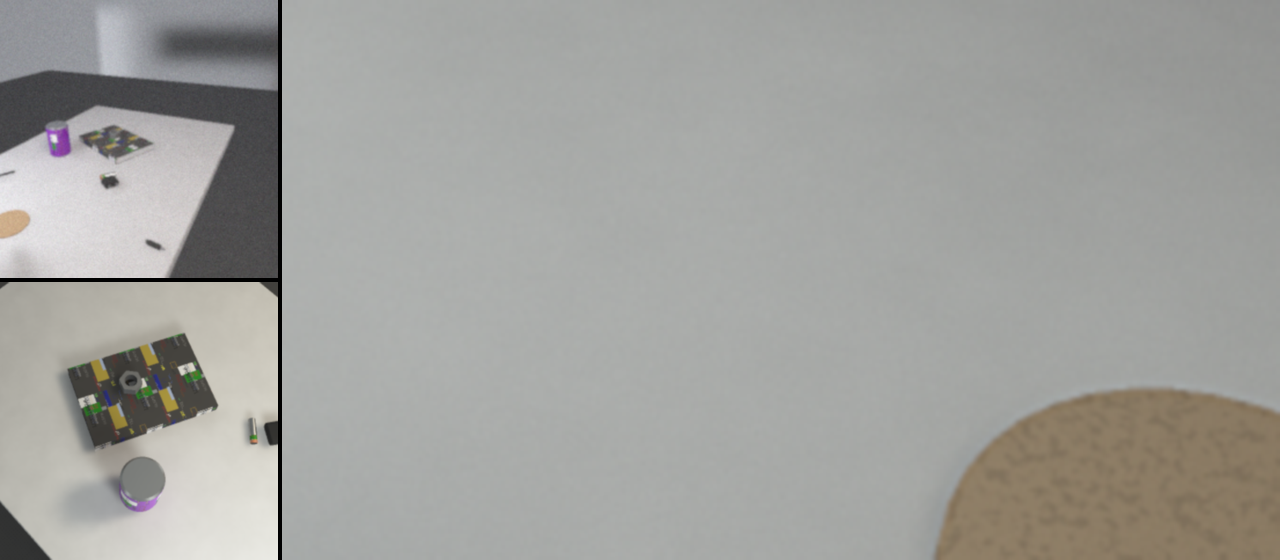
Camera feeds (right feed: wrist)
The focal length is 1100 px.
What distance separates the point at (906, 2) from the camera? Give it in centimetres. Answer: 32.5 cm
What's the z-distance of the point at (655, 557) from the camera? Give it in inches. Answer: 6.5 in
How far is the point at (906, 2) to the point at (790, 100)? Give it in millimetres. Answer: 69 mm
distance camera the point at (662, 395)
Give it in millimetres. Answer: 194 mm
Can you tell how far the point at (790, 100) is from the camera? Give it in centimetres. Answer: 27.7 cm
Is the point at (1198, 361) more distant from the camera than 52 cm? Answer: no
